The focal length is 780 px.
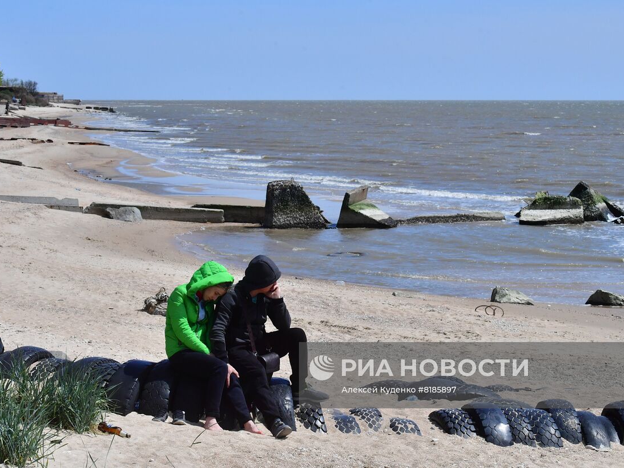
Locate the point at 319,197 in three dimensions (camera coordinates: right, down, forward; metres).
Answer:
(0.25, -1.21, 25.41)

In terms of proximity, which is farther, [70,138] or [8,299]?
[70,138]

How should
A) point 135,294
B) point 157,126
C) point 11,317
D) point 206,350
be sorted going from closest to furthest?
1. point 206,350
2. point 11,317
3. point 135,294
4. point 157,126

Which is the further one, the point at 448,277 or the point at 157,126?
the point at 157,126

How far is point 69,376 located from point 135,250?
9460 mm

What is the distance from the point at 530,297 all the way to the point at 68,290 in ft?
22.9

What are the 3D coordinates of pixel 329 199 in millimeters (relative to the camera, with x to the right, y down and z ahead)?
(570, -1106, 24810)

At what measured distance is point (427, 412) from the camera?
6423mm

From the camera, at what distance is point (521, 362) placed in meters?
8.30

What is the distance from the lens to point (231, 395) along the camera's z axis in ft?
18.2

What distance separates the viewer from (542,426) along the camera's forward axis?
19.8 ft

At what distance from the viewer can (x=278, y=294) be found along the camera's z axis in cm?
567

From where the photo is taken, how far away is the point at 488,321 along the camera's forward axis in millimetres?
10165

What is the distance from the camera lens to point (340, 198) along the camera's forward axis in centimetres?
2511

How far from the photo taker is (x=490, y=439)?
589 centimetres

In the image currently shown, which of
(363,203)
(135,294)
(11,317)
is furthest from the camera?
(363,203)

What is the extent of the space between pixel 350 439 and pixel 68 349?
313 cm

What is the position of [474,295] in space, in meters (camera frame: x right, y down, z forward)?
(2.57, 0.97, 12.33)

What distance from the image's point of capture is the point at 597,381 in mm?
7681

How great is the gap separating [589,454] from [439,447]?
1156 mm

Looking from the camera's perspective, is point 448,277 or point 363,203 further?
point 363,203

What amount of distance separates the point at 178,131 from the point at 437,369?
64.0m

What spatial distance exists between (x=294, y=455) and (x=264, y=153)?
41.3 metres
